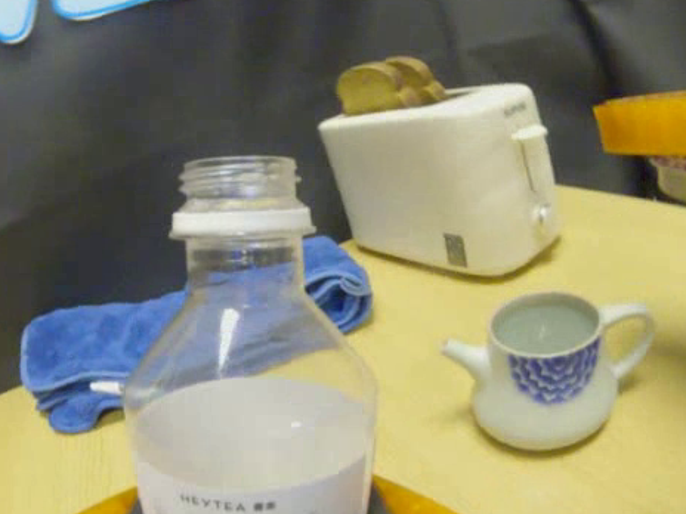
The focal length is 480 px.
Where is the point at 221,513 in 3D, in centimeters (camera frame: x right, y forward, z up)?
(-2.3, 8.4, -6.2)

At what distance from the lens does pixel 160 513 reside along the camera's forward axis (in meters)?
0.089

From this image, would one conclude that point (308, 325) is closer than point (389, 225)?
Yes

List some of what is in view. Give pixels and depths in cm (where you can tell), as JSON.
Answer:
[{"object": "water bottle", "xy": [252, 436]}, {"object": "folded blue towel", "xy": [126, 340], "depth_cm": 40.2}, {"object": "teapot", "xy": [552, 368], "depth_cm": 20.1}, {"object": "white toaster", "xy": [444, 170], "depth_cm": 38.3}]

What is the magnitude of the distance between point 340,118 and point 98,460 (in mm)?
410

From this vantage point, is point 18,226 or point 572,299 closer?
point 572,299

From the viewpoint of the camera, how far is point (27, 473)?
0.894ft

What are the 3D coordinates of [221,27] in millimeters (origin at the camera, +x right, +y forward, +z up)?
(-115, 434, 280)

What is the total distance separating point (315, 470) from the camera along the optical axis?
0.090 meters

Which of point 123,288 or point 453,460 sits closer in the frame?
point 453,460

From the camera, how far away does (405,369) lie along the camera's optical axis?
330mm

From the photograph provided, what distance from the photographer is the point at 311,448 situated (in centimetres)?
9.1

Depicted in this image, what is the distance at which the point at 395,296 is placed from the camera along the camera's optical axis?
1.449 feet

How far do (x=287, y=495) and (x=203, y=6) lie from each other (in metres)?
0.504

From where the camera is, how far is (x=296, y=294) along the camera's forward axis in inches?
4.31

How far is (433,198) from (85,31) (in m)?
0.382

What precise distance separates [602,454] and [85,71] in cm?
54.0

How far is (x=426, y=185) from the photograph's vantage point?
405mm
